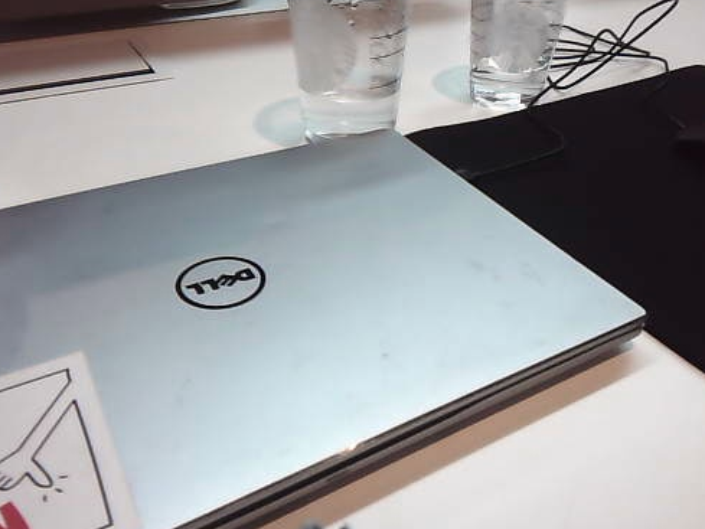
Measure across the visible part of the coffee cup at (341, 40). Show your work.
Physical size ~ 7.4 cm
Edges: (291, 40), (404, 40)
Apparent size = 404 - 291 = 113 px
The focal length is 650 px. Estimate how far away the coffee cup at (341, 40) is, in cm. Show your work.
Depth = focal length * physical size / apparent size = 650 * 7.4 / 113 = 42.6 cm
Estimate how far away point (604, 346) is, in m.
0.294
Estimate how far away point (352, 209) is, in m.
0.369
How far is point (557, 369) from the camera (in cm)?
28.3
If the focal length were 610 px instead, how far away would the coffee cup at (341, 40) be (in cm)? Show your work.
Depth = focal length * physical size / apparent size = 610 * 7.4 / 113 = 39.9 cm
